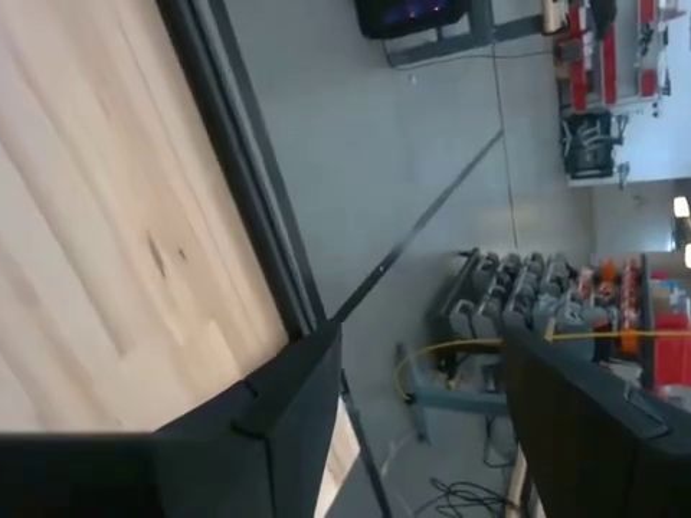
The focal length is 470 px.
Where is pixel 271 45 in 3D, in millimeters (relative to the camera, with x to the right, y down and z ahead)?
(-270, -791, 1762)

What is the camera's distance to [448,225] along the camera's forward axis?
3280 mm

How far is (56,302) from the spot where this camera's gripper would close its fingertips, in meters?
0.243

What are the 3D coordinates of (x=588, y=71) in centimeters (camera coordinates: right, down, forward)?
(262.1, -203.1, 481.7)

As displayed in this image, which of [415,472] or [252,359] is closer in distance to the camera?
[252,359]

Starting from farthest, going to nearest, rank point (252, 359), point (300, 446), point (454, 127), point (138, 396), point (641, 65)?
point (641, 65) > point (454, 127) > point (252, 359) > point (138, 396) > point (300, 446)

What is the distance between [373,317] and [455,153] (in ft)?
5.379

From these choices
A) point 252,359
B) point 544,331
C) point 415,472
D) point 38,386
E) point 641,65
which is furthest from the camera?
point 641,65

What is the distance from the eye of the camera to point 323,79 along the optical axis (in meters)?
2.029

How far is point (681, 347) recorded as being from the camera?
2103 millimetres

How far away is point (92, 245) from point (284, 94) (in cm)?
165.5

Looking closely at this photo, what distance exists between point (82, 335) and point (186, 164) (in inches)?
5.28

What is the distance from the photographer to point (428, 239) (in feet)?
9.692

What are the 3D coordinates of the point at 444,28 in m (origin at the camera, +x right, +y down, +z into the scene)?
(0.496, -1.156, 2.302)

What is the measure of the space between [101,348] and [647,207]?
5921 mm

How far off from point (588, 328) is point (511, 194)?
2.587 metres

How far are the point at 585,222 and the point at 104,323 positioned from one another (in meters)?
6.095

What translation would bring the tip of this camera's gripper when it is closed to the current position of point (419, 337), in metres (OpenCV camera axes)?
(0.436, 0.460, 2.720)

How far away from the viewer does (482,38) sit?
2275 mm

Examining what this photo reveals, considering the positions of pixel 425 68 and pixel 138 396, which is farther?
pixel 425 68

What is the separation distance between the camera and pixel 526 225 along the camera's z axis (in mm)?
4941

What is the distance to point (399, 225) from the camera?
2621 mm

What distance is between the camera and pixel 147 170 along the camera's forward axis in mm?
320

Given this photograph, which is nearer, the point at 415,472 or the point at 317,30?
the point at 317,30

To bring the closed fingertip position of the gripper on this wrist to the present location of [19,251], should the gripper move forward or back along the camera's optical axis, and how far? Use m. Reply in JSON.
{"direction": "forward", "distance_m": 0.149}

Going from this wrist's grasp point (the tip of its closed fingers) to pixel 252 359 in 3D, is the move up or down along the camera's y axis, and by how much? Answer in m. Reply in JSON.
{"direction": "down", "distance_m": 0.064}

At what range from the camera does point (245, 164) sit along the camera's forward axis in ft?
1.235
